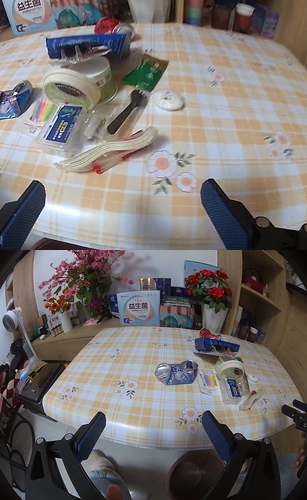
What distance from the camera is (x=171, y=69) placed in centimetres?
38.7

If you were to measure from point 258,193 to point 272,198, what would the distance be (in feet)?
0.083

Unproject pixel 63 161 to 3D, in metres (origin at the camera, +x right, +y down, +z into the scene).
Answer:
(-0.114, 0.047, 0.228)

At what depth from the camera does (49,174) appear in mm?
225

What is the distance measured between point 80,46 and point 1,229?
1.001 feet

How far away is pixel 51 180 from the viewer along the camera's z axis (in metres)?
0.219

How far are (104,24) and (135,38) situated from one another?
93 mm

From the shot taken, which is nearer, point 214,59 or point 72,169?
point 72,169

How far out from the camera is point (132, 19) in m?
0.659

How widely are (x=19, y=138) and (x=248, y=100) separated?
40.8 cm

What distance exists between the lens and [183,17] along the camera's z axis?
0.582 meters

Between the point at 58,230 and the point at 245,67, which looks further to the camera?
the point at 245,67

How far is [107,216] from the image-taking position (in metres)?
0.199

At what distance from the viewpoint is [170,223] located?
0.198 meters

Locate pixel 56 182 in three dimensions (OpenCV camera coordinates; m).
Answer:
(-0.123, 0.074, 0.219)

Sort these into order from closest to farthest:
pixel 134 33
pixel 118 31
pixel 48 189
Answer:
pixel 48 189
pixel 118 31
pixel 134 33

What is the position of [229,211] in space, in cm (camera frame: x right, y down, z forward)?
(3.9, 4.2, 8.4)

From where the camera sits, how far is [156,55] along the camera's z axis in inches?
16.67

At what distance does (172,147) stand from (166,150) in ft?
0.038

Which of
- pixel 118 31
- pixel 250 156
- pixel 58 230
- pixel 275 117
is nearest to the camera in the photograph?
pixel 58 230

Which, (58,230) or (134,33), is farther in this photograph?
(134,33)

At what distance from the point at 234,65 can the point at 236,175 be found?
281 millimetres

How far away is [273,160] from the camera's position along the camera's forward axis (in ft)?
0.833
